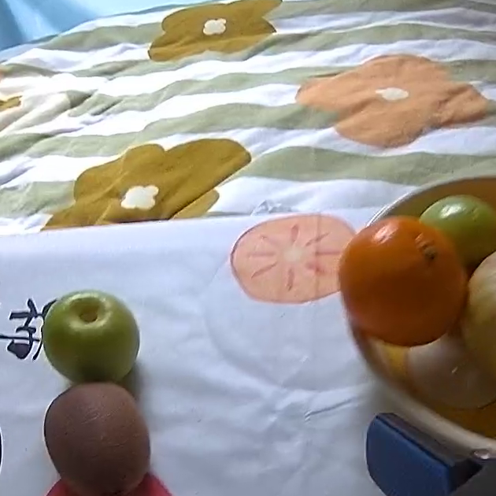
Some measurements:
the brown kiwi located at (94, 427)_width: 4.8 cm
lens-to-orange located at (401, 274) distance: 24.0 cm
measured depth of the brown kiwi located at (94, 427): 26.6 cm
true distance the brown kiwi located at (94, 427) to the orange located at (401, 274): 15.4 cm
